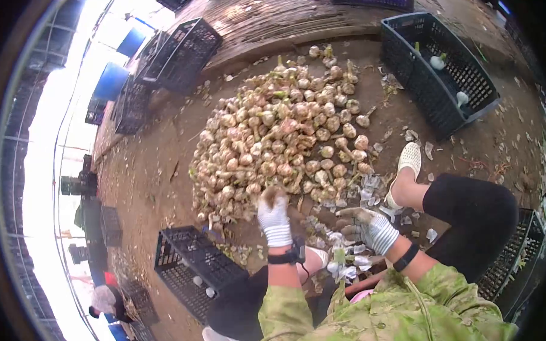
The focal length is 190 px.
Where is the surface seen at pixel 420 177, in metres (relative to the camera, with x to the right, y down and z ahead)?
(0.549, 0.020, 0.526)

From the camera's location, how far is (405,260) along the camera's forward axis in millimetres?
261

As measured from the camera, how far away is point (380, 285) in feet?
0.99

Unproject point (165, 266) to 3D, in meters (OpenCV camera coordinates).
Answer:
(-0.630, 0.544, 0.824)

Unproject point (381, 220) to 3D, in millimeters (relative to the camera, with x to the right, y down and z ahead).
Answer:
(218, 100, 318)

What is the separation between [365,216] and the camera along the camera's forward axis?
0.34m

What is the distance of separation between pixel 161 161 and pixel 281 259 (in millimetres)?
1136

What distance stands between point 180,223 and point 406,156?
1176mm

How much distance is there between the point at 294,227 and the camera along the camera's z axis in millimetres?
708

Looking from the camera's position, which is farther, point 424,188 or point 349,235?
point 424,188

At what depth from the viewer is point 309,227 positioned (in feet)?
2.18

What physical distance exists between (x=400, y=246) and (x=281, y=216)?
0.850 ft

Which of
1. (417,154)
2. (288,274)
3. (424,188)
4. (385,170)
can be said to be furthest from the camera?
(385,170)

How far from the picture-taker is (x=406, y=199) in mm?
473

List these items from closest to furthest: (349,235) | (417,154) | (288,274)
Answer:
(288,274) → (349,235) → (417,154)

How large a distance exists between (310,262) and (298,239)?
0.21 meters

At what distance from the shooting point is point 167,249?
0.81m

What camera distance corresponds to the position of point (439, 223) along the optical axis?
460 millimetres

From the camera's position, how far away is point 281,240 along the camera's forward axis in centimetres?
37.1

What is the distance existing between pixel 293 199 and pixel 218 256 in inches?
18.44

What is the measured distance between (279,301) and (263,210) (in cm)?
20.6

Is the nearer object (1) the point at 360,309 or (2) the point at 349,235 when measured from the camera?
(1) the point at 360,309
